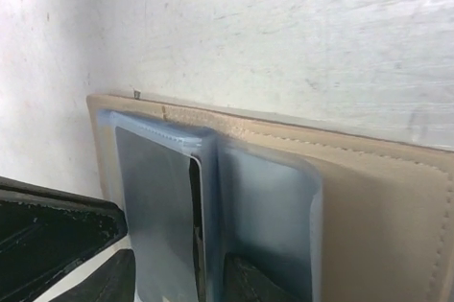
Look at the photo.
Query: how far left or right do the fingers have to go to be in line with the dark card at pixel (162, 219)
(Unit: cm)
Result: 0.6cm left
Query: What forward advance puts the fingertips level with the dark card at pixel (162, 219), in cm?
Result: 2.0cm
